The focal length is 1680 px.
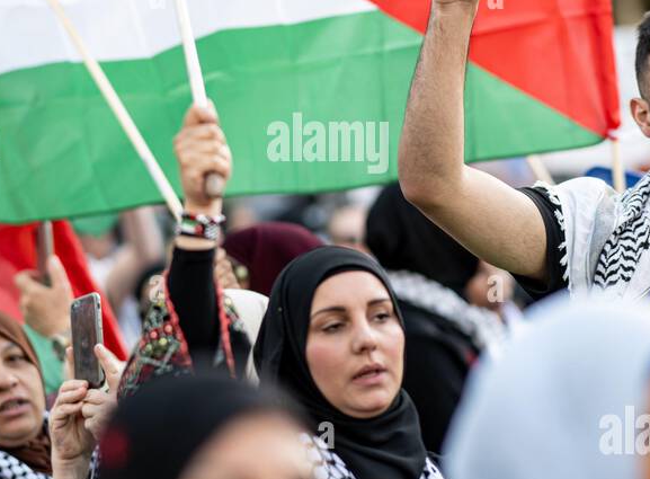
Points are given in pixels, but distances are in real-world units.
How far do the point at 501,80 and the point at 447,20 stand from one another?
1353mm

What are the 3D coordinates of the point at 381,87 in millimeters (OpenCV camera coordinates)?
(159, -428, 4725)

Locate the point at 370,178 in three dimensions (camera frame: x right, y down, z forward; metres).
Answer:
(0.12, -0.17, 4.61)

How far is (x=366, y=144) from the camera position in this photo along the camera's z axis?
4686 mm

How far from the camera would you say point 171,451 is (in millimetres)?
1954

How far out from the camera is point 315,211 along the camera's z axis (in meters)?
9.46

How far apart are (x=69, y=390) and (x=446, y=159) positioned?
36.0 inches

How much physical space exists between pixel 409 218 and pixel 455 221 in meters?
1.89

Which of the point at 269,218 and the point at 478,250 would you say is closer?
the point at 478,250

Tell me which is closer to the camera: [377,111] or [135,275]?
[377,111]

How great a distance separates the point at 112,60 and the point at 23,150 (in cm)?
40

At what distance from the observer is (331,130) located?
15.5 ft

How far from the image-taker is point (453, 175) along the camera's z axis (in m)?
3.36

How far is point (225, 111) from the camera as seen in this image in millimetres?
4774

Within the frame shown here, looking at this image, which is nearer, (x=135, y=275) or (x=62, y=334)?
(x=62, y=334)

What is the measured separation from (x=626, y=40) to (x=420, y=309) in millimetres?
3215

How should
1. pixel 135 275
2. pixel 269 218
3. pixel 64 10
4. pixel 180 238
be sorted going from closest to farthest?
1. pixel 180 238
2. pixel 64 10
3. pixel 135 275
4. pixel 269 218

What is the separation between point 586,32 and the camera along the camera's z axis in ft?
15.5

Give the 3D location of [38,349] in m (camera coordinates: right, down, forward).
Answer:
(-0.90, 0.35, 5.29)

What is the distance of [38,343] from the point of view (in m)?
5.32

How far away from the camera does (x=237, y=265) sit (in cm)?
499

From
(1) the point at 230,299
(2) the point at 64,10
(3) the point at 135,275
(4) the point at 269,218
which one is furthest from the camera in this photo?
(4) the point at 269,218

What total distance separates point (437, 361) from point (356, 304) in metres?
1.30
